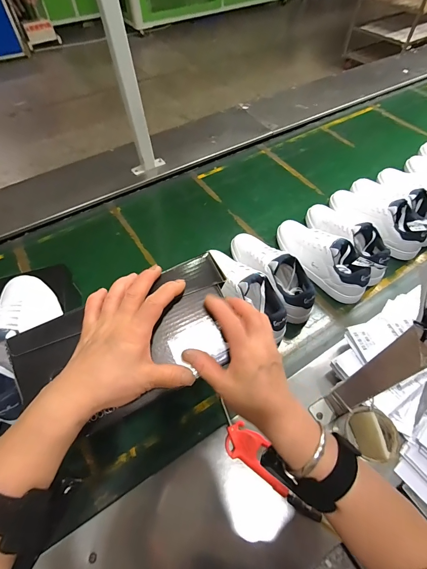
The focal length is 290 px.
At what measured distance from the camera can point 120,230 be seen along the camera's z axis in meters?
0.867

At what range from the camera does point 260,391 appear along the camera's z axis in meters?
0.276

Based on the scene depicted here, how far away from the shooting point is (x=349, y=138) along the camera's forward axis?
3.670 ft

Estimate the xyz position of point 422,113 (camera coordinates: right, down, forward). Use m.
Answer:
(0.854, -0.698, 1.195)

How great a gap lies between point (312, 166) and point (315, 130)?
228mm

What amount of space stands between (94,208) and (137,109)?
12.42 inches

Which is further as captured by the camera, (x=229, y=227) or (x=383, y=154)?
(x=383, y=154)

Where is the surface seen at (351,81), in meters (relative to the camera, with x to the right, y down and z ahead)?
(0.615, -0.905, 1.302)

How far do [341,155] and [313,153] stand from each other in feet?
0.319

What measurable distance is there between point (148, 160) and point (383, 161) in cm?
80.5

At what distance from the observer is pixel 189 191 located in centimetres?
96.2

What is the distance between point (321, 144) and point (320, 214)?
41.8 centimetres

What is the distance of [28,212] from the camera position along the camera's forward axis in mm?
880

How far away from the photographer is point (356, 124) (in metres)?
1.160

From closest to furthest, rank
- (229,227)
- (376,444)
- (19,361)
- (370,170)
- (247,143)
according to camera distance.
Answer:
(19,361) → (376,444) → (229,227) → (370,170) → (247,143)

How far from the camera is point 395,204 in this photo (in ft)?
2.440

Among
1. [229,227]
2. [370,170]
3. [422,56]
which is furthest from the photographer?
[422,56]

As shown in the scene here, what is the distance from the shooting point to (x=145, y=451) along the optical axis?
54.3cm

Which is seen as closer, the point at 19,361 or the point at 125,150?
the point at 19,361

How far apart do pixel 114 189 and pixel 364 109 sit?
1.074m

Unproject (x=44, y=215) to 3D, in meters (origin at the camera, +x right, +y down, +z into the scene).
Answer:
(-0.513, -0.210, 0.888)

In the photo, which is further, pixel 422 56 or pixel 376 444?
pixel 422 56

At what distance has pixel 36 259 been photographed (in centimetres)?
79.8
